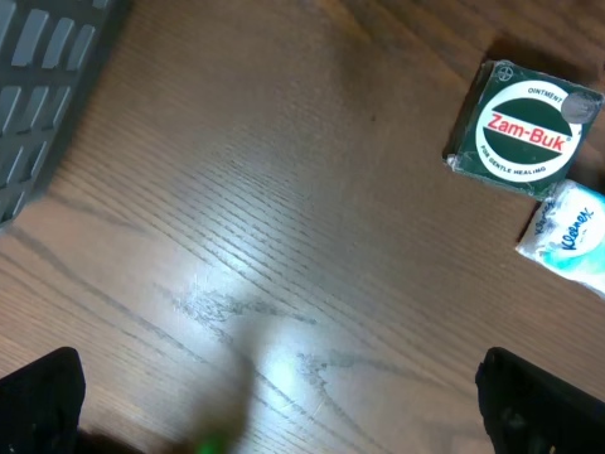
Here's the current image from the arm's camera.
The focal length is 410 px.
tool tip to the light blue packet seen at (599,241) along axis (mm) = 135
end-effector offset to the dark green Zam-Buk tin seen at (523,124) (mm) = 139 right, 24 up, 159 forward
the light blue packet seen at (599,241) lateral displacement from the fingertips (mm) = 186 right
